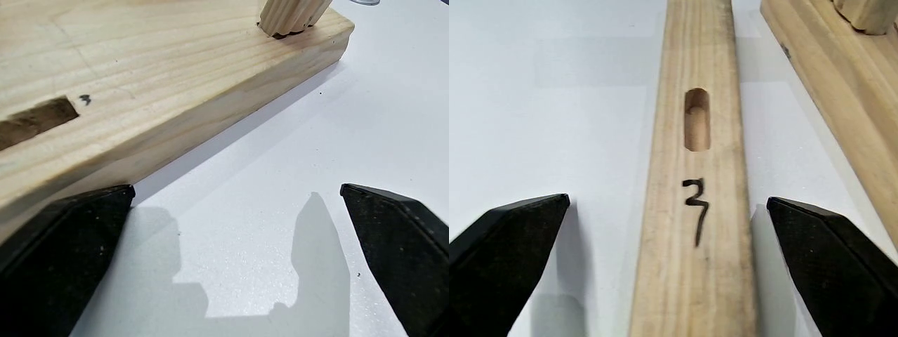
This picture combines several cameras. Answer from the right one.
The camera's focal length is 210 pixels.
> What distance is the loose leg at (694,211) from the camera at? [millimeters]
Somewhere near 80 millimeters.
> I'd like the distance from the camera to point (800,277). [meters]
It's roughly 0.074 meters from the lens.
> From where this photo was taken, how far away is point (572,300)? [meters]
0.091 meters.
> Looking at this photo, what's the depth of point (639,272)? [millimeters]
69 millimeters, roughly.
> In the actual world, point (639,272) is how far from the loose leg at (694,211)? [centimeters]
Estimated: 2.8 centimeters.
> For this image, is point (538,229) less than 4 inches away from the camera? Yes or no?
Yes
